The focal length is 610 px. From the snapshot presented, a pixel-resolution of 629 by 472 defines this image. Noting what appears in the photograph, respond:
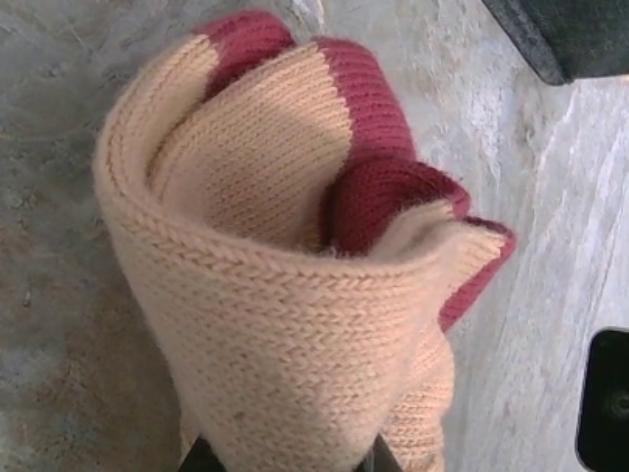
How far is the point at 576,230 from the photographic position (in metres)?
0.304

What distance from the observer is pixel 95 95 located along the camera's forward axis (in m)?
0.094

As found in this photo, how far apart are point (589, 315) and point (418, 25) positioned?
0.723 feet

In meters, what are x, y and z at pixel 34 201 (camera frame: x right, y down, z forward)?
(-0.041, -0.005, 0.086)

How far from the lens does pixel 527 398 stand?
0.258 metres

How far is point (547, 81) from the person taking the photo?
0.849 feet

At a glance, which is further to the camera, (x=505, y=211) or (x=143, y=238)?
(x=505, y=211)

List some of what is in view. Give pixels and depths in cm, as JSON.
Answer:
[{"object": "knit", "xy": [295, 305], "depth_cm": 6.0}]

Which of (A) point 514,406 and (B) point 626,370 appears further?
(A) point 514,406

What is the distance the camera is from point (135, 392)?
0.102 metres

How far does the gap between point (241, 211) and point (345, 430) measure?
0.044 metres

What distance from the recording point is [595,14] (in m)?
0.210

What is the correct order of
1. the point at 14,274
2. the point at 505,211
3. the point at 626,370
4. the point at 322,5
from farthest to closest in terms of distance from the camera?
the point at 505,211 > the point at 626,370 > the point at 322,5 > the point at 14,274

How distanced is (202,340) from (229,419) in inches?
0.42

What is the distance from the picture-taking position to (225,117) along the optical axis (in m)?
0.094

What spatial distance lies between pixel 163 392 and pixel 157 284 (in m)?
0.049

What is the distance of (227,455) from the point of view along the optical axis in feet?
0.243

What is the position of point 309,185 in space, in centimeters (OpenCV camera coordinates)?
(-0.1, -0.9, 10.6)
